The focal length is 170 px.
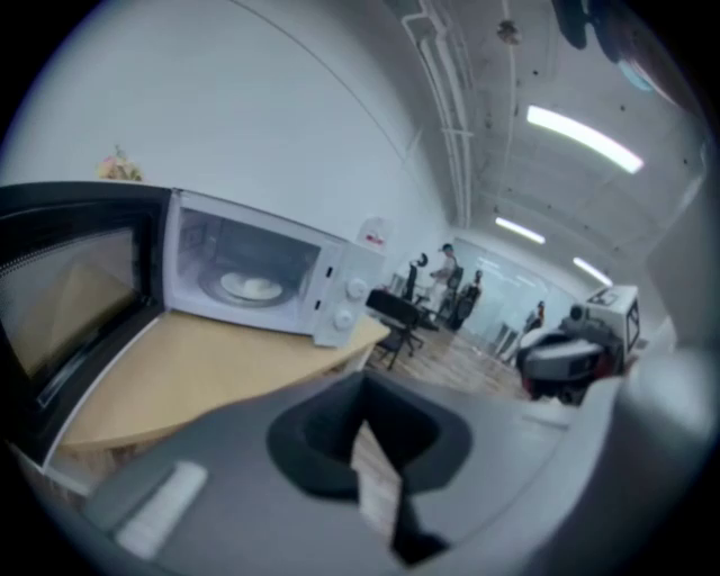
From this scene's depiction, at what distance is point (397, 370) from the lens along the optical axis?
1.72 meters

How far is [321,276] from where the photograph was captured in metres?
0.34

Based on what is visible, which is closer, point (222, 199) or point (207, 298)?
point (222, 199)

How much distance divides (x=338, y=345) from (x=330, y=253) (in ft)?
0.70

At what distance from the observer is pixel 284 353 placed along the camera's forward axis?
0.31 metres

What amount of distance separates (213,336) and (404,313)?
3.380ft

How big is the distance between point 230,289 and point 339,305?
0.824 feet

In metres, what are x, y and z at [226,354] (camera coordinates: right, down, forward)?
(-0.240, 0.119, 0.240)

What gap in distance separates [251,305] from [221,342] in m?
0.10

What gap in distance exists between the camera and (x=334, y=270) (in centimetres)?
33.6

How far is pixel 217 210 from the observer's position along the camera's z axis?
22.0cm

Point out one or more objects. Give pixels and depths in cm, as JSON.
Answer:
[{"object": "plate", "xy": [251, 289], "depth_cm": 35.7}]

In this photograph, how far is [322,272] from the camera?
33.4 cm

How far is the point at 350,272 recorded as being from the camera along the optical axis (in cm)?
32.4

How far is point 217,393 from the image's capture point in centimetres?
17.6

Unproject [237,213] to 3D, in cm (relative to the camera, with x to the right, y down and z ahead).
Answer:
(-21.1, -12.6, 23.6)
